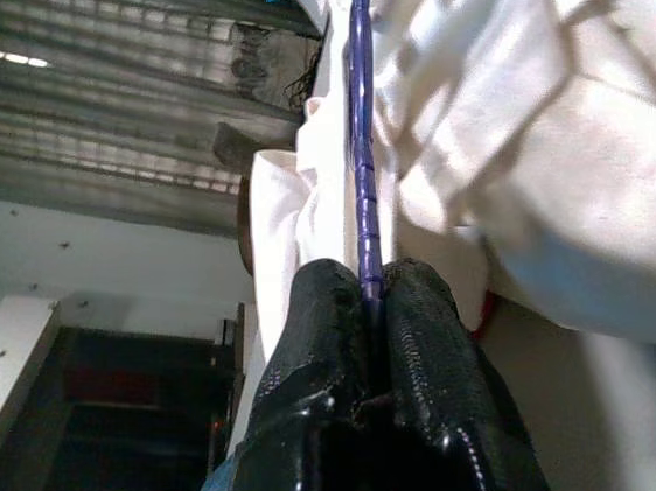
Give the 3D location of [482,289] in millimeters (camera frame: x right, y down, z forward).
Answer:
(55, 16, 163)

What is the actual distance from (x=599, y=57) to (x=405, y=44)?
4.9 centimetres

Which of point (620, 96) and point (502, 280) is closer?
point (620, 96)

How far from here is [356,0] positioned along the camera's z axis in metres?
0.128

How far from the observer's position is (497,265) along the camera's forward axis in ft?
0.463

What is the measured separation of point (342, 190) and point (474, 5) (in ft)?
0.190

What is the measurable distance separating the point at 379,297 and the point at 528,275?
6.5cm

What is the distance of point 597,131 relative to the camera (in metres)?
0.099

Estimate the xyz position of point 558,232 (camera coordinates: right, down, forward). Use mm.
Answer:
(56, -3, 112)

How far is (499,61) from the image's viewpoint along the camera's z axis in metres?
0.112

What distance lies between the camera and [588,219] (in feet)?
0.338

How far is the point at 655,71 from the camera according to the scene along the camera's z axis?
3.45 inches

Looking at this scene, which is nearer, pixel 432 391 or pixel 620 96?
pixel 432 391

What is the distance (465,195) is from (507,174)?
1.2 centimetres

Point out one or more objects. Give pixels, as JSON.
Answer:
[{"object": "purple hanger", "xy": [363, 216]}]

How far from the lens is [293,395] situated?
0.060 metres

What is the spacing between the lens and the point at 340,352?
6.5 centimetres
